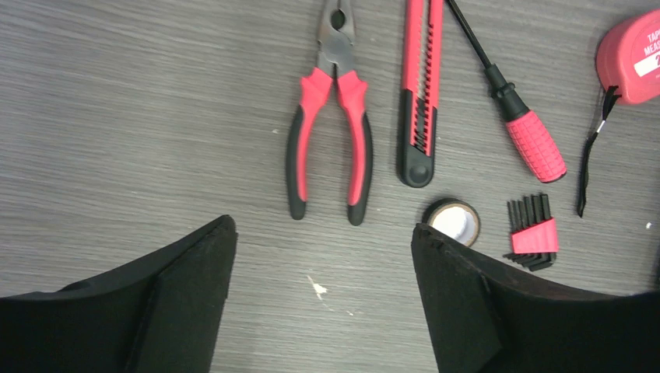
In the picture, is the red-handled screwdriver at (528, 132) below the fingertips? Nope.
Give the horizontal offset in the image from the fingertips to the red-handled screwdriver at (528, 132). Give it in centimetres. 14.4 cm to the right.
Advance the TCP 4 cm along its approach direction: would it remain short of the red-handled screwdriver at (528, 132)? Yep.
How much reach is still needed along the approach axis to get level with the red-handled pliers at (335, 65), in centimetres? 12.6 cm.
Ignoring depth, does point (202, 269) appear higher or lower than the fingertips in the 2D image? Lower.
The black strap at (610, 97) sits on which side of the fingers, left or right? Right.
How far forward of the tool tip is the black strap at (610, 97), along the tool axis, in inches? 5.0 in.
